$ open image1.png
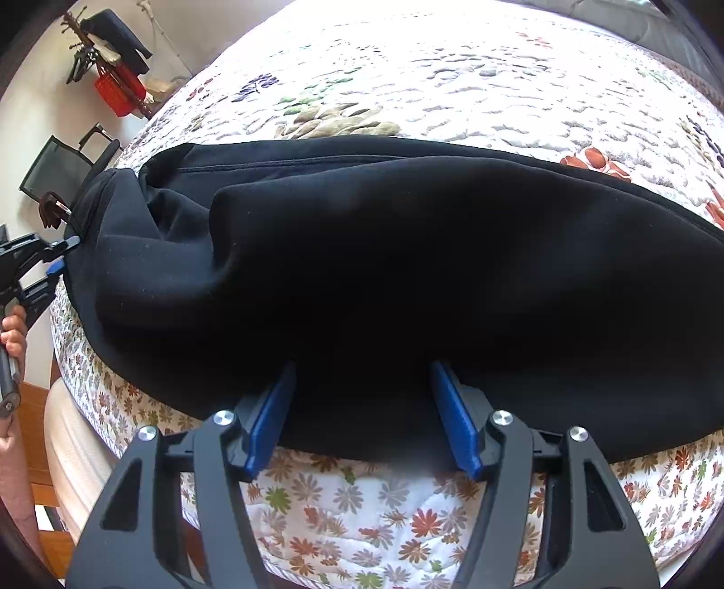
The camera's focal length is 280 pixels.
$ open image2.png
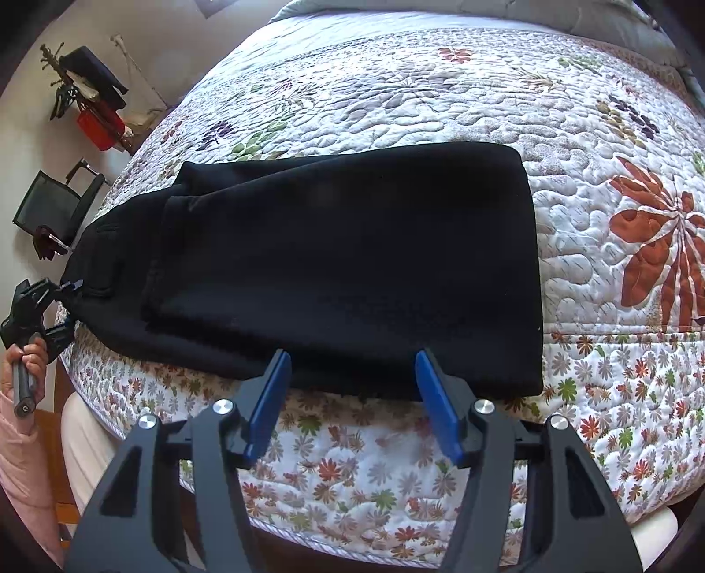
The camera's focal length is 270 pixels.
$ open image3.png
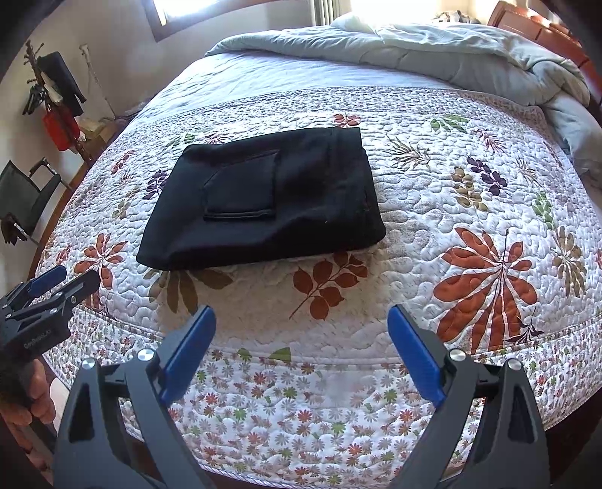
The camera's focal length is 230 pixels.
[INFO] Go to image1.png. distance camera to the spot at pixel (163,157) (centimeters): 19.8
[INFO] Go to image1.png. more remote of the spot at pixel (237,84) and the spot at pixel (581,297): spot at pixel (237,84)
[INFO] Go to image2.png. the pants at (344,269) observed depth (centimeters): 14.7
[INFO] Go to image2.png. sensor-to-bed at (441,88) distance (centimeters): 22.0
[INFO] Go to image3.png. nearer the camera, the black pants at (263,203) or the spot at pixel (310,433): spot at pixel (310,433)
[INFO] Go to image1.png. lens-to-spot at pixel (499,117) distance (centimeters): 14.2
